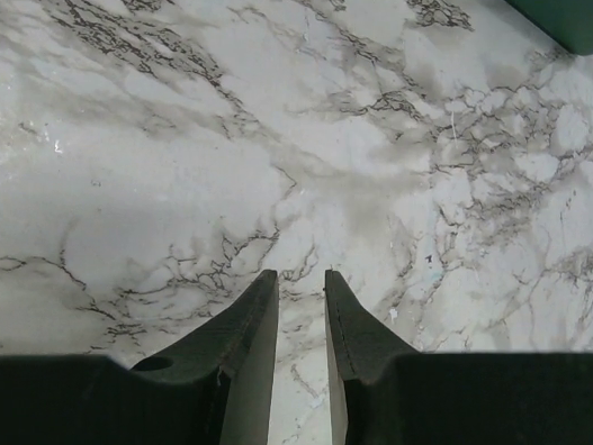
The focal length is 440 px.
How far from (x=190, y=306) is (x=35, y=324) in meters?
0.06

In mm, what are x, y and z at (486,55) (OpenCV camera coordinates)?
(143, -126, 322)

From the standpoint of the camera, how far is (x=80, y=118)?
0.565 ft

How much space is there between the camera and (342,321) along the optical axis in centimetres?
9.7

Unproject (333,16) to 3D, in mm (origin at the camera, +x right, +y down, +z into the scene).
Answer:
(20, -112, 239)

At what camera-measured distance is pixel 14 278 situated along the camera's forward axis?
0.531 ft

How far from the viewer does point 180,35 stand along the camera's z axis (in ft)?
0.63

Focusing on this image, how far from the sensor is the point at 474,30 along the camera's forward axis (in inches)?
12.28

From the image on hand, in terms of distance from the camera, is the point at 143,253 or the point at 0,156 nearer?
the point at 0,156

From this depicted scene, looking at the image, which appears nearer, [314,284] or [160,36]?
[160,36]

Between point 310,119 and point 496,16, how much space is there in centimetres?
20.4

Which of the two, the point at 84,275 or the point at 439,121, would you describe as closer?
the point at 84,275

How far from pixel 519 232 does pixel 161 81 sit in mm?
302

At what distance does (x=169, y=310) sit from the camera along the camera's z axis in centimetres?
19.4

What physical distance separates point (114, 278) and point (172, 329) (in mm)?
34

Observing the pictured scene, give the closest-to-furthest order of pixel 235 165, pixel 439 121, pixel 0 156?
pixel 0 156, pixel 235 165, pixel 439 121

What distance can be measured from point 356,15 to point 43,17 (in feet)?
0.52

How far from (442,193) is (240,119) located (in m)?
0.16

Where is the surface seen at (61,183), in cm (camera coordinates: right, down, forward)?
(-8.8, -1.5, 16.9)

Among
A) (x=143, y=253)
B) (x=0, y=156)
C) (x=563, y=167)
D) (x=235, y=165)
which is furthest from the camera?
(x=563, y=167)

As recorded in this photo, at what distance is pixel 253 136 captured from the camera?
21.4cm

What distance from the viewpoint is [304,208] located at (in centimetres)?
23.2

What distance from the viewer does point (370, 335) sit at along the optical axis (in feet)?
0.29
